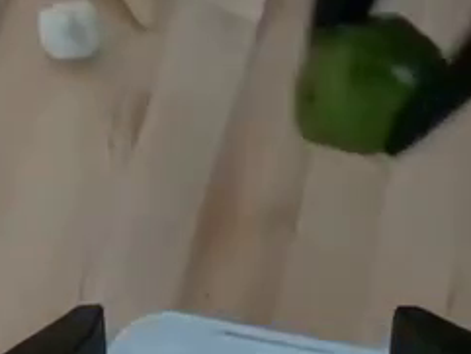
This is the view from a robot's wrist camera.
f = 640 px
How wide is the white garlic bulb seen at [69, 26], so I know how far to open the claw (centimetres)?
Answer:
My estimate is 3.0 cm.
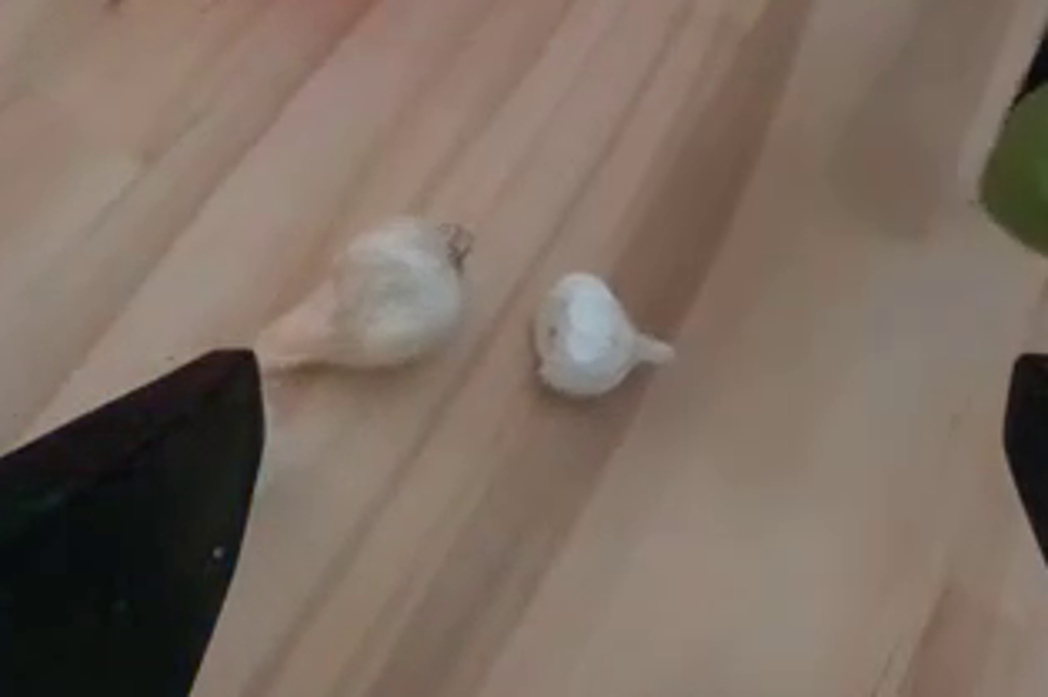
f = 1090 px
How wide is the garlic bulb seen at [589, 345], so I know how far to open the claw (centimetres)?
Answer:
My estimate is 3.3 cm.
